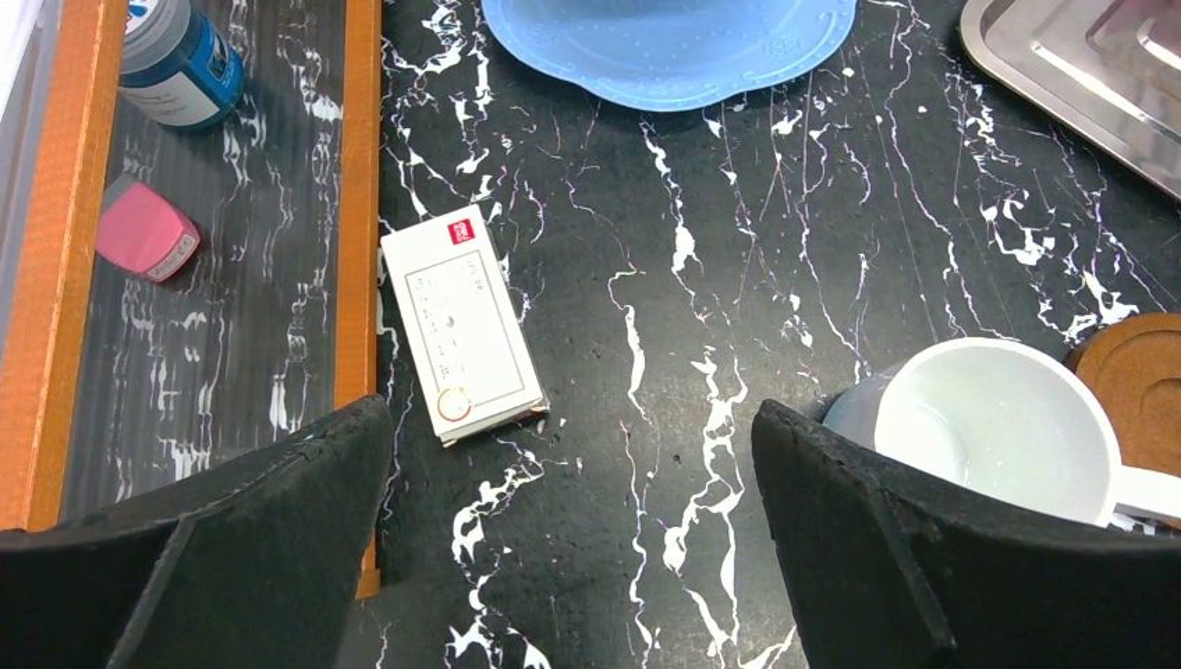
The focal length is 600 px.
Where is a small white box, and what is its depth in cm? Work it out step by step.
Pixel: (474, 363)
Edge pixels: (424, 222), (493, 425)
Apparent size = √((493 - 424)² + (425 - 222)²) = 214 px
Physical size ≈ 11.3 cm
Depth = focal length · physical size / apparent size = 600 · 11.3 / 214 = 31.7 cm
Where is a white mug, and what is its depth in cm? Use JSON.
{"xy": [978, 411], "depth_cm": 25.8}
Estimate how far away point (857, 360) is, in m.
0.320
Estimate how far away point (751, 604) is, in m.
0.294
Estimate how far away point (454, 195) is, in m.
0.357
